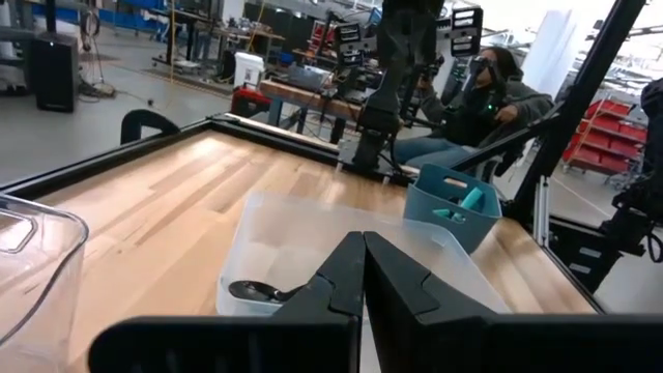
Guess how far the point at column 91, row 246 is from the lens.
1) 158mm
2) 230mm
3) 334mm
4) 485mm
3) 334mm
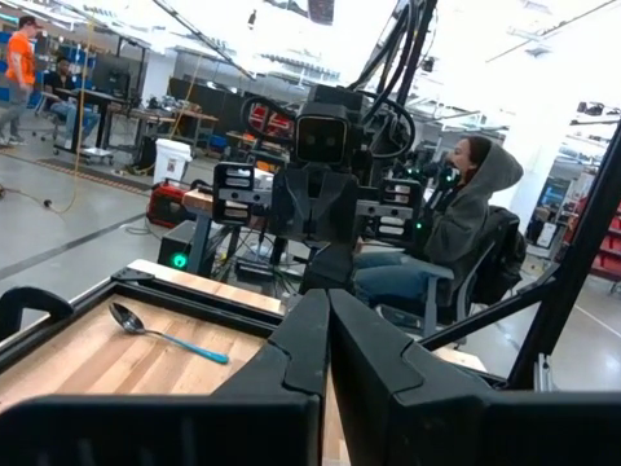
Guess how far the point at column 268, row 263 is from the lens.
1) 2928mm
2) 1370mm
1) 2928mm
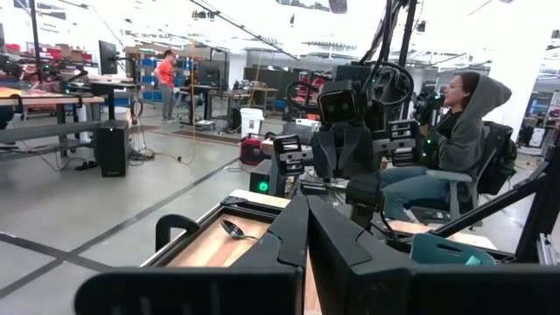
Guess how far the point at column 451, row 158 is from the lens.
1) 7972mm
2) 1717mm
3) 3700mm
2) 1717mm
